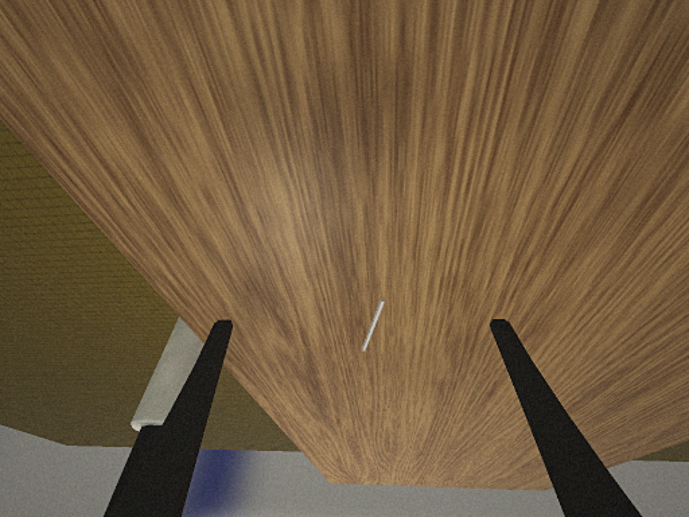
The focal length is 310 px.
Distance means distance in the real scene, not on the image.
> Please determine how far apart the spot at column 339, row 238 and the spot at column 396, row 372 are. A rough figure will do.
188 mm
> Where along the depth axis is the spot at column 555, row 370, counting from the camera? A rough figure will do.
291 mm
> Would you say the spot at column 463, row 365 or the spot at column 339, row 238 is farther from the camera?
the spot at column 463, row 365
> From this vantage point, how far off is the spot at column 431, row 186? A rough figure will do.
148 mm
> In this picture, how far from the camera is the spot at column 467, row 92? A rough figure will do.
117 mm
> How far into the scene is the spot at column 396, row 372, counting from the camera? A rough figure will do.
308 mm
> Work out how far the spot at column 676, row 329 is from the camera's viewpoint. A rough figure will do.
231 mm
